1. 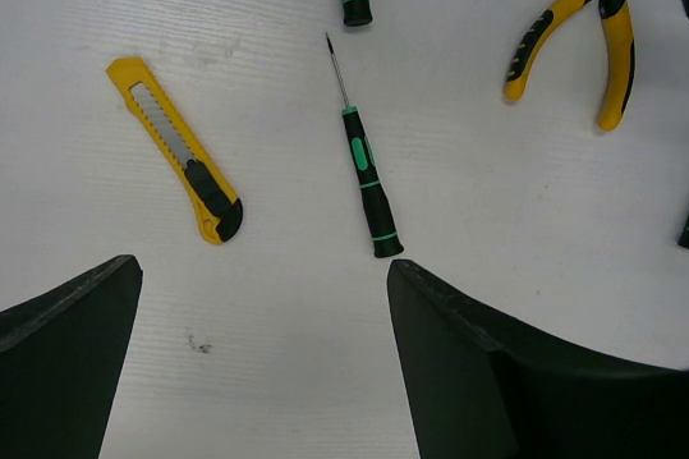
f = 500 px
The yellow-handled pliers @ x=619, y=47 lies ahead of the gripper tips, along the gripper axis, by 206 millimetres.
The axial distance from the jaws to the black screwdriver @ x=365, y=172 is 136 millimetres.
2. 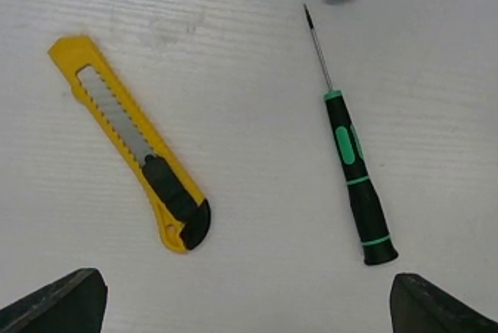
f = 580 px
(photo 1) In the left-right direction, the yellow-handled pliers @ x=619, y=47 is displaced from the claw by 225 millimetres to the right.
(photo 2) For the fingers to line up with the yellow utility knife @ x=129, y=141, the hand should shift 68 millimetres to the left.
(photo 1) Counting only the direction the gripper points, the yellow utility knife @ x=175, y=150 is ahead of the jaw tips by 143 millimetres.
